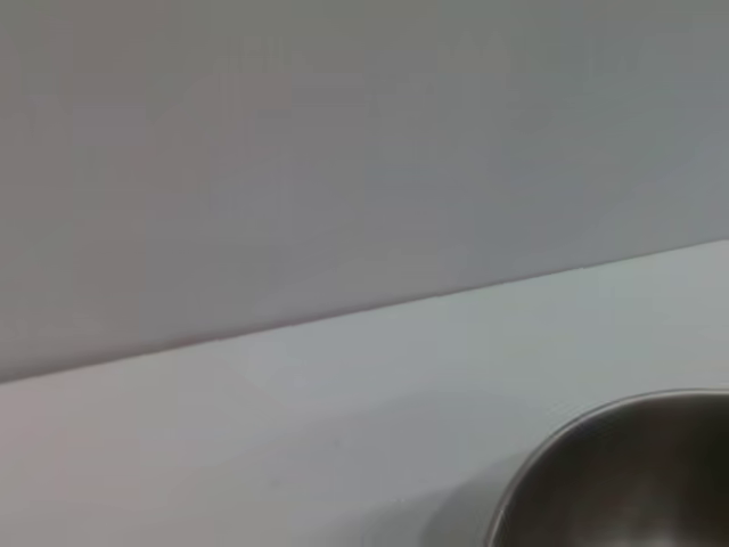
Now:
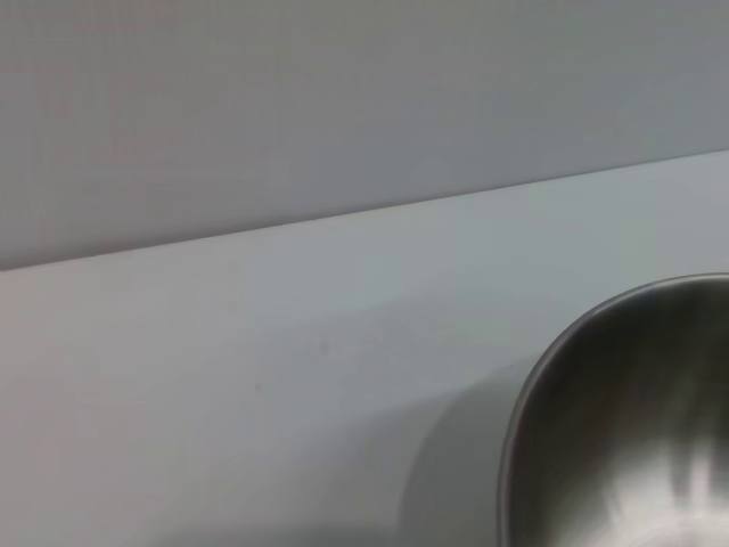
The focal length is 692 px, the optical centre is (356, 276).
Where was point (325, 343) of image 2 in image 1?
[339, 444]
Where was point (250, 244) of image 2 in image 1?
[268, 347]
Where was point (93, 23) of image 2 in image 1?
[134, 170]
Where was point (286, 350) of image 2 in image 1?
[303, 452]
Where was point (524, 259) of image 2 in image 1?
[523, 358]
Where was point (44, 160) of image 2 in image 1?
[86, 283]
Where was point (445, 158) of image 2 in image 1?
[447, 264]
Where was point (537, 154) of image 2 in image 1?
[532, 257]
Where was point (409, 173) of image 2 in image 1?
[414, 278]
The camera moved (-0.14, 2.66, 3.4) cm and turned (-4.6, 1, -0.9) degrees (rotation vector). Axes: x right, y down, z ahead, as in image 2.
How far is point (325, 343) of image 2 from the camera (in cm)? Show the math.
In image 1: (339, 444)
Lens distortion: small
With the camera's turn undone = (339, 444) rotated by (4.6, -1, 0.9) degrees = (325, 386)
Disparity in y = 386 - 343 = 43 px
Pixels from centre = 386 - 276 = 110 px
Depth = (focal length × move down - pixels from centre × move ahead) / disparity = (692 × 2.66 - 110 × 3.4) / 43 = (1840.72 - 374) / 43 = 1466.72 / 43 = 34.1 cm
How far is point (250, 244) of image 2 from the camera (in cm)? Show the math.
In image 1: (268, 347)
Lens distortion: small
With the camera's turn undone = (268, 347) rotated by (4.6, -1, 0.9) degrees = (255, 290)
Disparity in y = 290 - 244 = 46 px
Pixels from centre = 290 - 276 = 14 px
Depth = (focal length × move down - pixels from centre × move ahead) / disparity = (692 × 2.66 - 14 × 3.4) / 46 = (1840.72 - 47.6) / 46 = 1793.12 / 46 = 39.0 cm
